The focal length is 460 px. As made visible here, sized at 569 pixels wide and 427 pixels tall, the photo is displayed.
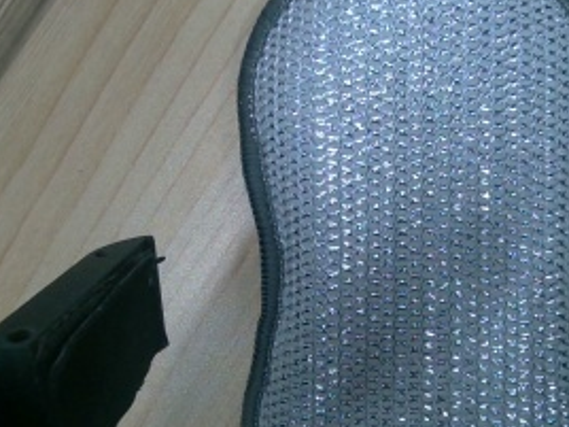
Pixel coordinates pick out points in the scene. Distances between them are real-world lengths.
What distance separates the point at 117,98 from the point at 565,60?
0.13 meters

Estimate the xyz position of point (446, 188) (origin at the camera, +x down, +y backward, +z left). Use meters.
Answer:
(-0.007, -0.116, -0.042)

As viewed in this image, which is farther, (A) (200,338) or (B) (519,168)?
(A) (200,338)

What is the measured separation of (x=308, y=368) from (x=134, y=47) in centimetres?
10.8

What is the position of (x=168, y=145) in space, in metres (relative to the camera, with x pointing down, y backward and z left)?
(-0.021, -0.144, 0.035)

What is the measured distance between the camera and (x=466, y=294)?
114 millimetres

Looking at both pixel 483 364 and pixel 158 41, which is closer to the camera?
pixel 483 364

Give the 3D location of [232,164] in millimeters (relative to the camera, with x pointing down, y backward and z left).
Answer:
(-15, -141, 15)

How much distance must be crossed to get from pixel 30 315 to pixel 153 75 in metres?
0.10

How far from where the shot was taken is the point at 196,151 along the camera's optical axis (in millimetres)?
142

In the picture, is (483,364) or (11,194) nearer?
(483,364)

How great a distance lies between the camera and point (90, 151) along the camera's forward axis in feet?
0.48

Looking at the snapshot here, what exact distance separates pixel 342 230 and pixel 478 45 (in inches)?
2.31

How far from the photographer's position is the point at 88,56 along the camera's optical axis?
147mm

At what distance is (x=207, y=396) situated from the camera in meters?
0.14

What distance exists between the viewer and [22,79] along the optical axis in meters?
0.15

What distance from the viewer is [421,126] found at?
117 millimetres

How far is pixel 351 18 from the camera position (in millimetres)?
118

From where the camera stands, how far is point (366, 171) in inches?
4.67

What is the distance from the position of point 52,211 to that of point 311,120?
0.286 ft

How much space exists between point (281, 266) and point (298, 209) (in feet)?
0.05
